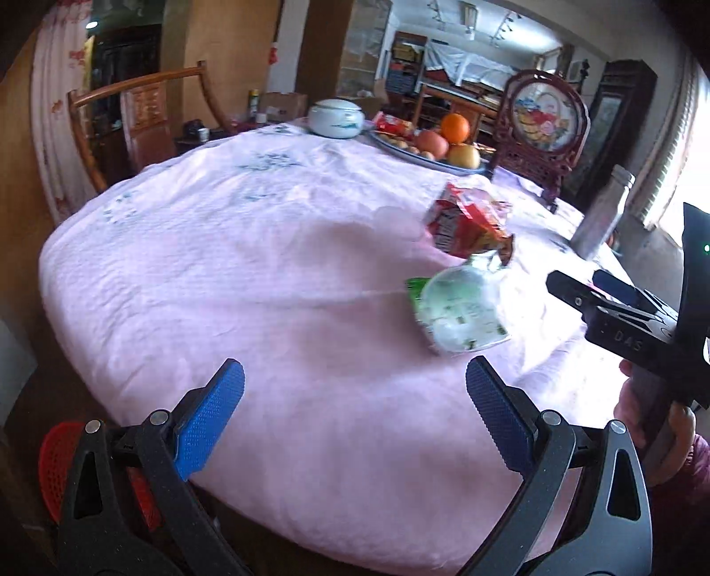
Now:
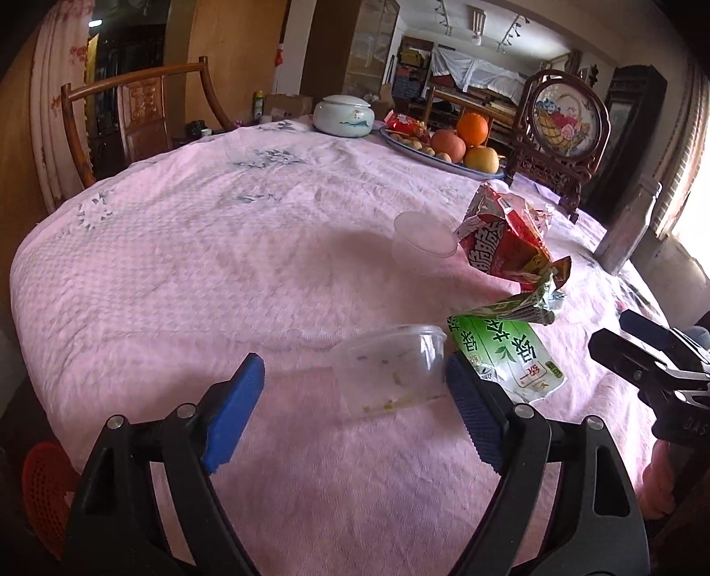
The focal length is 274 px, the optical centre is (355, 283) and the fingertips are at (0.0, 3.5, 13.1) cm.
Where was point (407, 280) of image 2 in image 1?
[384, 260]
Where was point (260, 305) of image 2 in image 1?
[269, 278]
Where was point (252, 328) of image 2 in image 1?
[264, 294]
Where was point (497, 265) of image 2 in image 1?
[457, 246]
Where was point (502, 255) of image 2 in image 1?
[461, 238]
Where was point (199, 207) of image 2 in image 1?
[213, 205]
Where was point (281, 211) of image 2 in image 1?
[283, 208]
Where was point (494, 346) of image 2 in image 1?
[444, 304]
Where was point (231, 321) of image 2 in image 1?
[248, 290]
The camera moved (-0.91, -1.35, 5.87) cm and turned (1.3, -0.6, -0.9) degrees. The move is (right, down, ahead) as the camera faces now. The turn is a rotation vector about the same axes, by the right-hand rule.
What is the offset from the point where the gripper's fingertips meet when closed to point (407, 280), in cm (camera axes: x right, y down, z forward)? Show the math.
In image 1: (384, 260)
Lens distortion: small
With the camera's turn undone = (384, 260) rotated by (-1.3, 0.6, 0.9) degrees = (387, 267)
Shift in x = 387 - 407 = -20 px
Pixels from centre = 387 - 355 = 32 px
Depth = (focal length * move right - pixels from centre * move ahead) / shift = (274 * (-0.91) - 32 * 5.87) / (-20) = (-249.34 - 187.84) / (-20) = -437.18 / (-20) = 21.9 cm
Right of the camera = (x - centre x) * depth / focal length = (407 - 355) * 21.9 / 274 = 4.2 cm
Down from the camera = (y - centre y) * depth / focal length = (280 - 283) * 21.9 / 274 = -0.2 cm
From the fingertips = (right, down, depth) - fingertips = (4.2, -0.2, 21.9) - (0.0, 3.5, 13.1) = (4.2, -3.7, 8.8) cm
Between the fingers? no
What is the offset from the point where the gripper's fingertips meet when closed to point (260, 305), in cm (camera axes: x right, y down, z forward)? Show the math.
In image 1: (269, 278)
Lens distortion: small
With the camera's turn undone = (269, 278) rotated by (-1.3, 0.6, 0.9) degrees = (272, 283)
Shift in y = 283 - 305 = -22 px
Pixels from centre = 283 - 283 = 0 px
Depth = (focal length * move down - pixels from centre * move ahead) / shift = (274 * (-1.35) - 0 * 5.87) / (-22) = (-369.9 - 0) / (-22) = -369.9 / (-22) = 16.8 cm
Right of the camera: about -6.1 cm
Down from the camera: about 1.4 cm
From the fingertips = (right, down, depth) - fingertips = (-6.1, 1.4, 16.8) - (0.0, 3.5, 13.1) = (-6.1, -2.1, 3.7) cm
Between the fingers? no
